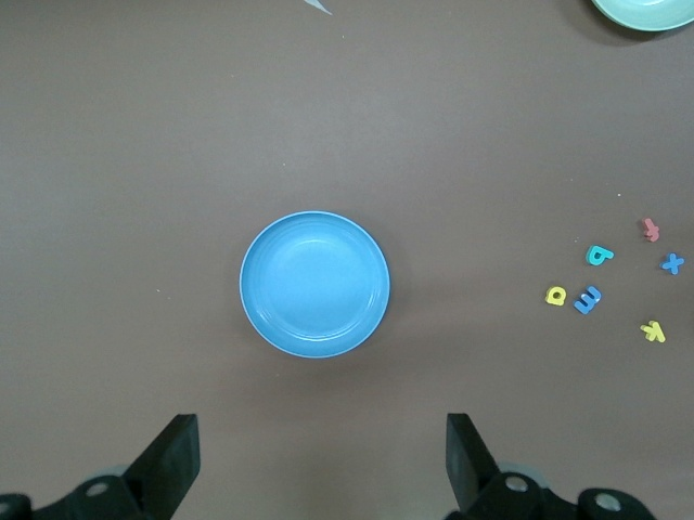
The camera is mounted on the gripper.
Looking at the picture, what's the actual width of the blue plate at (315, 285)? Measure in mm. 198
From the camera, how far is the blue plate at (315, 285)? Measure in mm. 573
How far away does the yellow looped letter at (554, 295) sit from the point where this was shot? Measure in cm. 58.1
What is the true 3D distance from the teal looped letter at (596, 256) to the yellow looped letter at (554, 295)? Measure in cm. 7.8
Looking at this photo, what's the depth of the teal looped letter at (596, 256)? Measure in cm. 57.4
